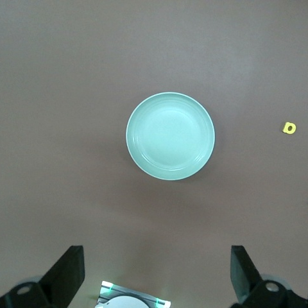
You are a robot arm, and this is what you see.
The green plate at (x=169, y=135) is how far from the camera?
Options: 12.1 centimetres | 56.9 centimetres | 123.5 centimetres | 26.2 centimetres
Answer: 56.9 centimetres
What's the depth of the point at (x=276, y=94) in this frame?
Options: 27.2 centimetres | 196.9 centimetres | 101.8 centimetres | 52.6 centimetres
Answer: 52.6 centimetres
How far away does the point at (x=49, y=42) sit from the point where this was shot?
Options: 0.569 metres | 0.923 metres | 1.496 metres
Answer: 0.569 metres
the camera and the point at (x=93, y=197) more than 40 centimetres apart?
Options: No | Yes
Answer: Yes
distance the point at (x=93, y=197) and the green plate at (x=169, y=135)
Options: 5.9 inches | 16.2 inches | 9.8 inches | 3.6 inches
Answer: 9.8 inches
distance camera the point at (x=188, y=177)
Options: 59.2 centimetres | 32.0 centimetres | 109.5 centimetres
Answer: 59.2 centimetres
